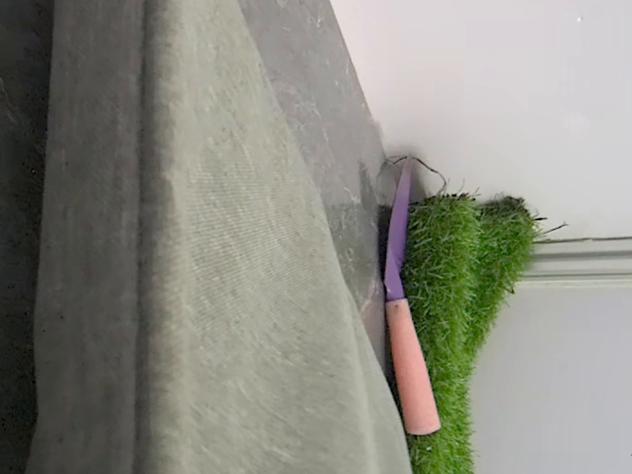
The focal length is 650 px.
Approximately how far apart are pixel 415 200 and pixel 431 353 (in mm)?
126

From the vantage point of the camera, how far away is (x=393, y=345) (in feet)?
1.907

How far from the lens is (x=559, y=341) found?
79.2 centimetres

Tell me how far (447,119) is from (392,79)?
2.97 inches

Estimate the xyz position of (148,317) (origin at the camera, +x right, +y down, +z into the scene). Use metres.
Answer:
(-0.023, 0.011, 0.090)

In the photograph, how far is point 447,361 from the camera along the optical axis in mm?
598

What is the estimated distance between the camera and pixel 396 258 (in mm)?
592

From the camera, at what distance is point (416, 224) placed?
0.615 m

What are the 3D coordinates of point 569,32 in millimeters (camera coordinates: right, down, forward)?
(149, -119, 511)

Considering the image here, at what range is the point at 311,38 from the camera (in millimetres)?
395

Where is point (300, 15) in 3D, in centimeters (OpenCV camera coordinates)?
(-1.3, -10.9, 37.6)

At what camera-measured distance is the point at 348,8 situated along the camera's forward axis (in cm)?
46.7

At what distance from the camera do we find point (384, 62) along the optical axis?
0.526 m

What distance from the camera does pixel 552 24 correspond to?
0.505 meters

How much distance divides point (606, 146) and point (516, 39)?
168 mm

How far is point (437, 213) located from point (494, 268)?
0.167m

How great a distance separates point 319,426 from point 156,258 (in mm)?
108
